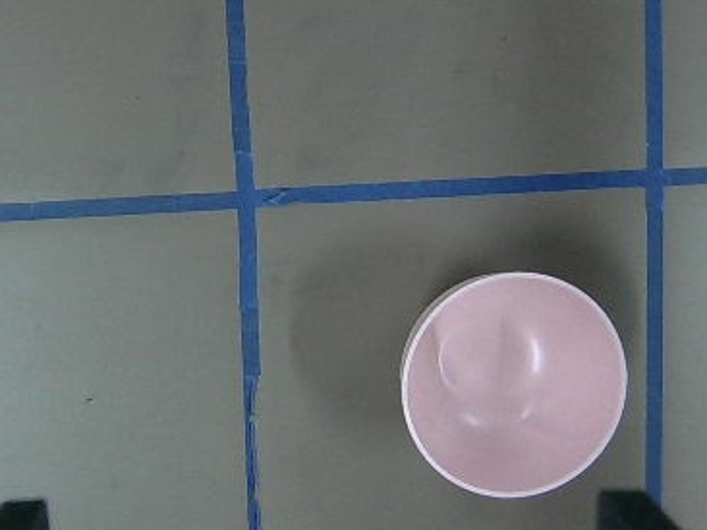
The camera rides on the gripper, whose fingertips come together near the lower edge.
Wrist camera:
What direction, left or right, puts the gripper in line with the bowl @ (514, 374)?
right
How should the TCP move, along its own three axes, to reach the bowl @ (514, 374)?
right 13.6 centimetres, down 8.3 centimetres and forward 35.0 centimetres
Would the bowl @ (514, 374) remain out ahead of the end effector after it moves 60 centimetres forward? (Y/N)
N
